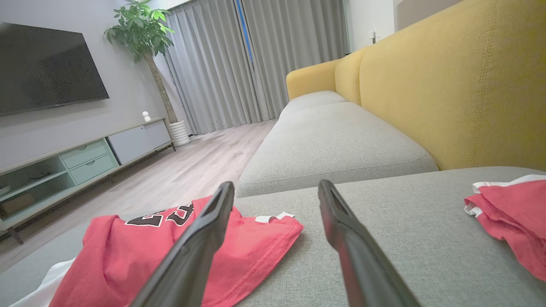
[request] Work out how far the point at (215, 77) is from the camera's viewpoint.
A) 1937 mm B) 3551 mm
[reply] B) 3551 mm
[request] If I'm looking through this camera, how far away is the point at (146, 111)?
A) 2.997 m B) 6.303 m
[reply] A) 2.997 m
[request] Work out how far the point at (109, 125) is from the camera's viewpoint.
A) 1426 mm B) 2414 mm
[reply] B) 2414 mm
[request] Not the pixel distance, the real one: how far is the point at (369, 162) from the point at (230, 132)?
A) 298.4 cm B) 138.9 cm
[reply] A) 298.4 cm
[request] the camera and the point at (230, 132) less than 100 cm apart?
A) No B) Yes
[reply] A) No
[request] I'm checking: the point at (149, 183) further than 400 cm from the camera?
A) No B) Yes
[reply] A) No
